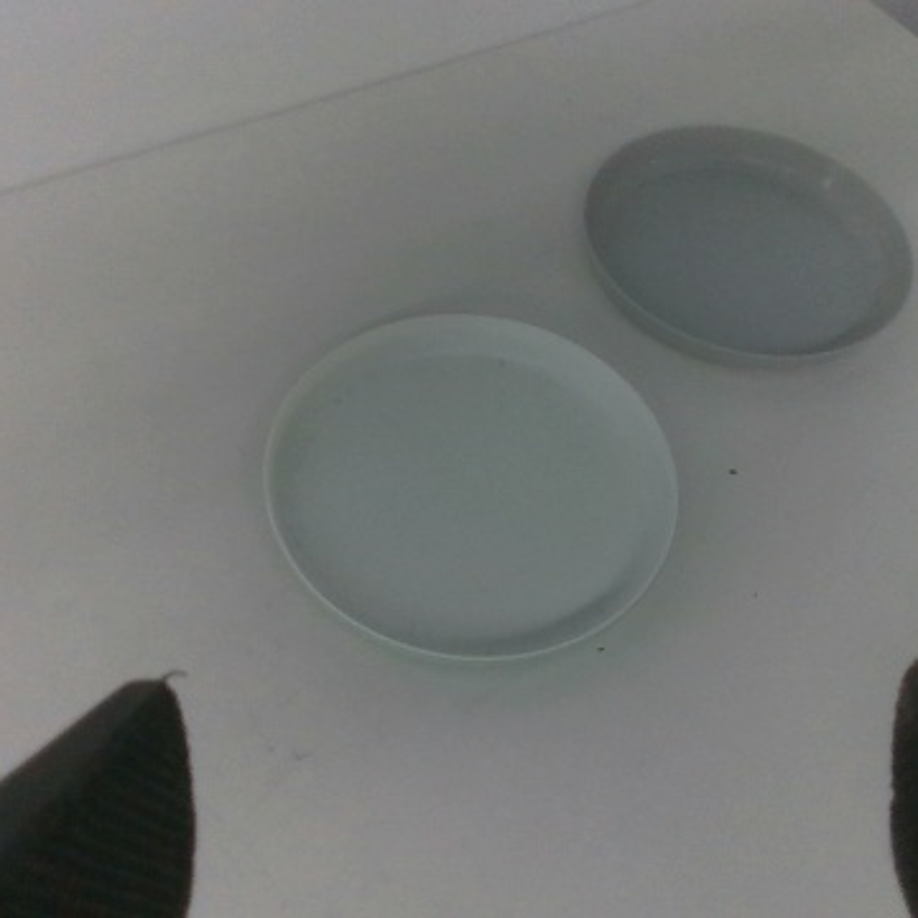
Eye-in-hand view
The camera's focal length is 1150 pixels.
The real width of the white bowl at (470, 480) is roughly 18.8cm.
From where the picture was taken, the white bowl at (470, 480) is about 53.7cm away.
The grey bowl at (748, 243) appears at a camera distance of 65.8cm.
